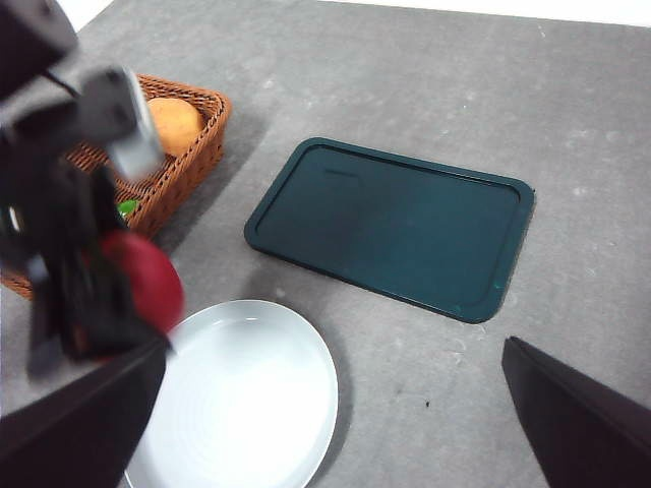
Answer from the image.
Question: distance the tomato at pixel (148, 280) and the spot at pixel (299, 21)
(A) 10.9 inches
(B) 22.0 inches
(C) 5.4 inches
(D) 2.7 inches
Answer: (B)

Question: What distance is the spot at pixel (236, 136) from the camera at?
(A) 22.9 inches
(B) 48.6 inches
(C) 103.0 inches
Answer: (A)

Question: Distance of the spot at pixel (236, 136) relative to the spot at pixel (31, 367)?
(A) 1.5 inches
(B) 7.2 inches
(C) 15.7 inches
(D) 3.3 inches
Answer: (C)

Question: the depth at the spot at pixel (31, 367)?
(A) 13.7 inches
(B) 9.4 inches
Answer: (B)

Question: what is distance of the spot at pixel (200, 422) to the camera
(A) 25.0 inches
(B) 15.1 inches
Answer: (B)

